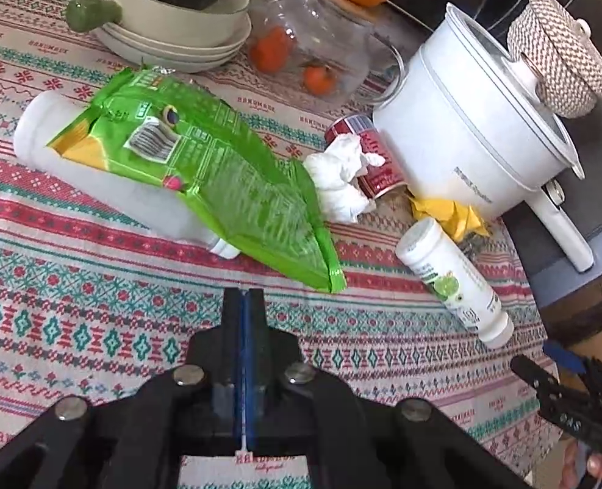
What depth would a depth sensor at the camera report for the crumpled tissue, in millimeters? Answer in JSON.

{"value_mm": 289}

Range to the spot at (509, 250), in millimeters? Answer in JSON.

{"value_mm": 512}

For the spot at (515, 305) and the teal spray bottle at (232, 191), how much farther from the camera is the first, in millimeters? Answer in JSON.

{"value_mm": null}

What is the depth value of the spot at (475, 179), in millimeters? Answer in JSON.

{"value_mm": 350}

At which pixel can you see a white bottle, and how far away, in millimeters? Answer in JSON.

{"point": [39, 133], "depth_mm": 170}

